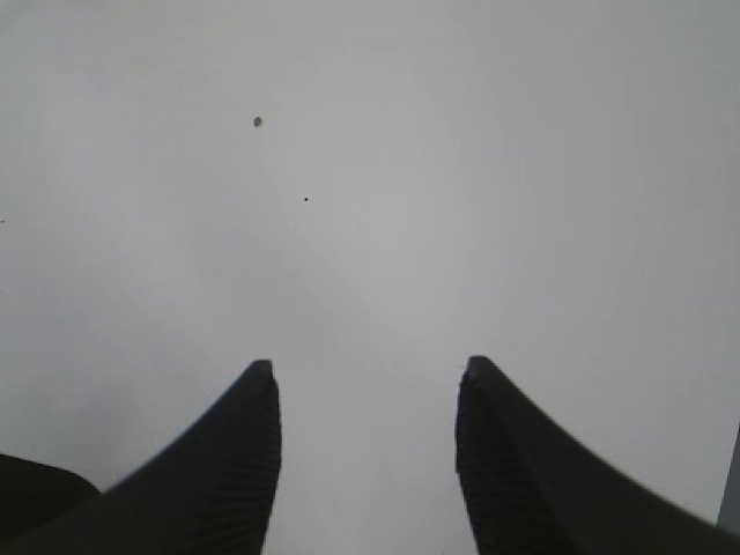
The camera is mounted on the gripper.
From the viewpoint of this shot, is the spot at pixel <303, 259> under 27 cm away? No.
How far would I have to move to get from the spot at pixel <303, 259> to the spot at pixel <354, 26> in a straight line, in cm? approx 16.2 cm
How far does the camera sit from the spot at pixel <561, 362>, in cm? It's about 40.0 cm away.
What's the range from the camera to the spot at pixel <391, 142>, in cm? Its depth is about 38.5 cm.
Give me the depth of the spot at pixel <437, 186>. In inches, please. Its depth is about 15.3 in.
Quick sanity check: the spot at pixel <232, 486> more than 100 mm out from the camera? No.
